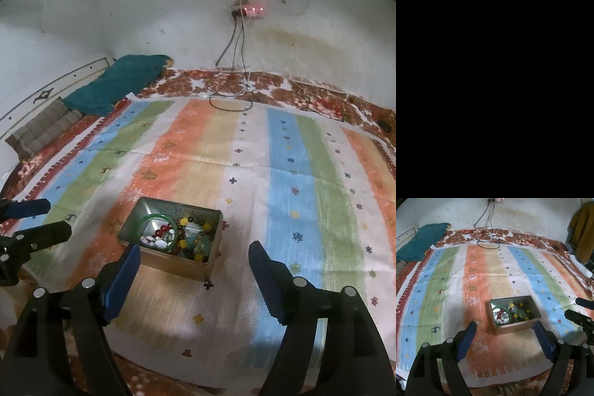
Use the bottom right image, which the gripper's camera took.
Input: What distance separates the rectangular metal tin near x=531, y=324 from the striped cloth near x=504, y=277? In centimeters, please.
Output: Approx. 26.1 cm
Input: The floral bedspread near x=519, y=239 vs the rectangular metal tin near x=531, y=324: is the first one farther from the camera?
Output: Yes
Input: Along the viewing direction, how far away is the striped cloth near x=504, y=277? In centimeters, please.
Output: Approx. 43.9 cm
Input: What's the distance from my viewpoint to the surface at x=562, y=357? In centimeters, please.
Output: Approx. 4.6 cm
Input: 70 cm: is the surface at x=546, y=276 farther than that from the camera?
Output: No
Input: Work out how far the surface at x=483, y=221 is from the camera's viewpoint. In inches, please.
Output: Approx. 30.9 in
